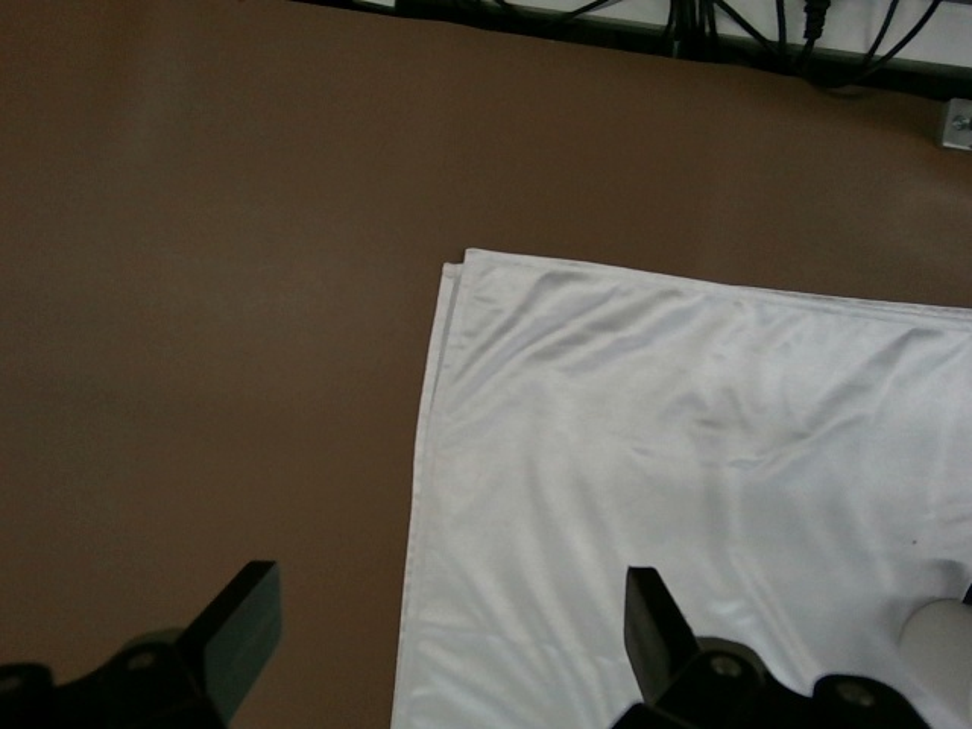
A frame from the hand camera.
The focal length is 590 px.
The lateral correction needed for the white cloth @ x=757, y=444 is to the right.
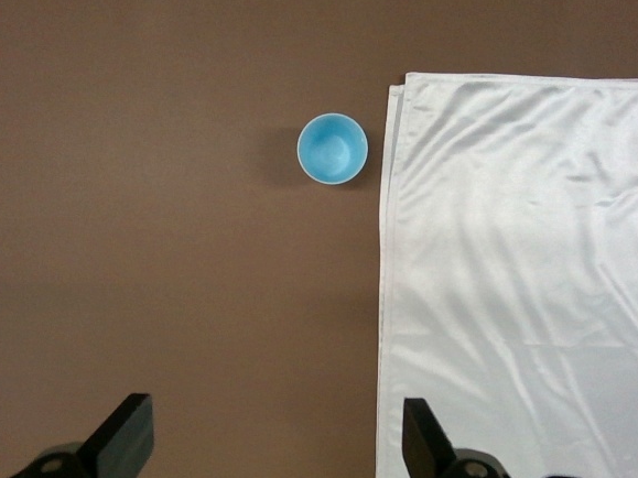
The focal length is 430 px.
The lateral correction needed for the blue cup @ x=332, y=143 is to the right.
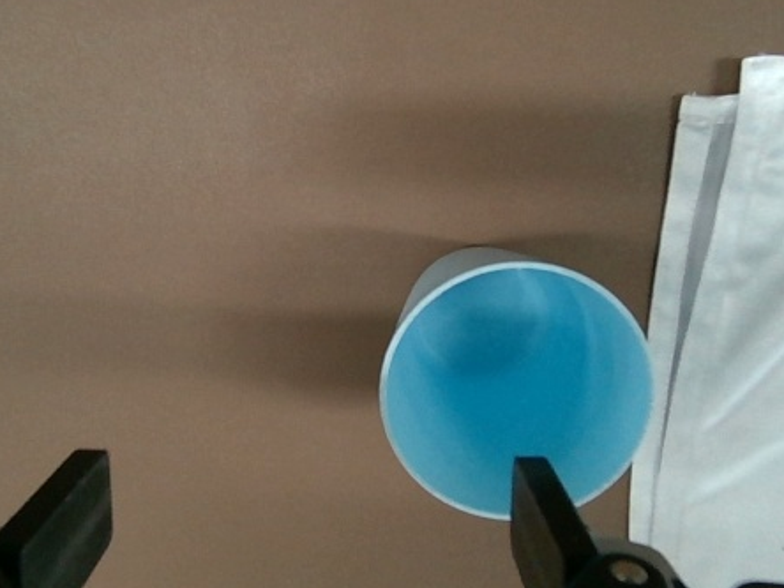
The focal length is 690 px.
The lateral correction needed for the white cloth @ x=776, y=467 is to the right.
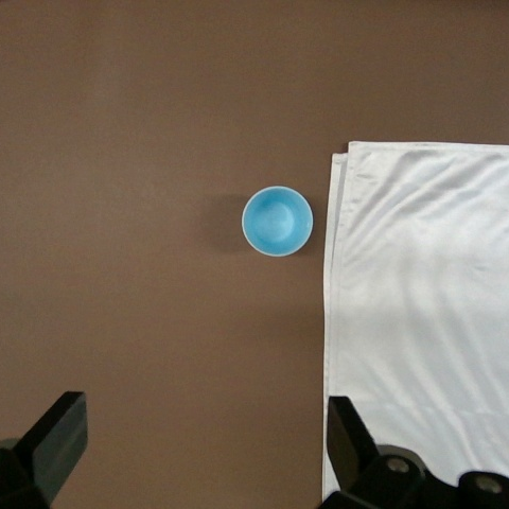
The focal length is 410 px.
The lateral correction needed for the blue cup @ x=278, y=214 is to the right.
